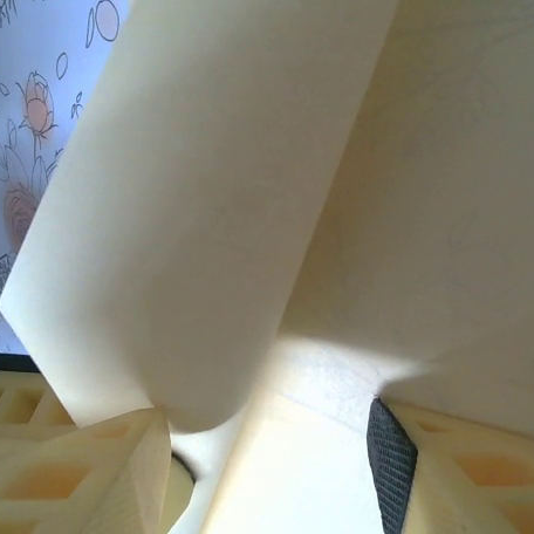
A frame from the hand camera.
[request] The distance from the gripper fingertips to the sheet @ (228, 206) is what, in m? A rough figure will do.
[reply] 0.05 m in a straight line.
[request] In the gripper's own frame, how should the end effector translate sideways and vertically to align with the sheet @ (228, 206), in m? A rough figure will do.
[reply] It's 0.01 m left and 0.05 m up.
